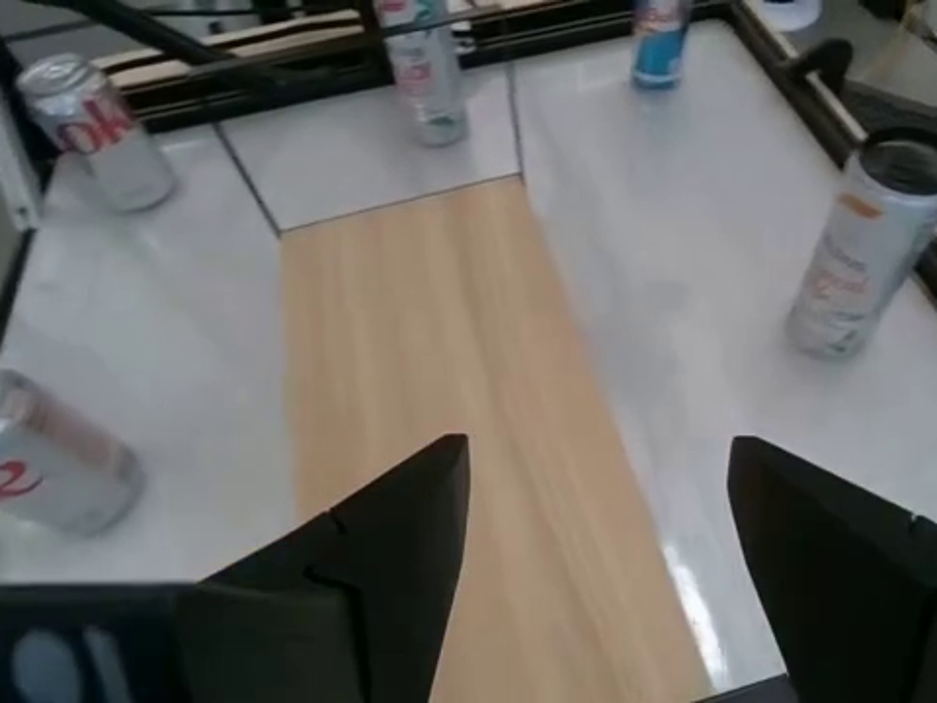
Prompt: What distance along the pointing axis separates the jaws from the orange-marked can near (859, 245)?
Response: 27.8 cm

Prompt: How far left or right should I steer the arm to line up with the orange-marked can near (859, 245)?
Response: 17.4 cm right

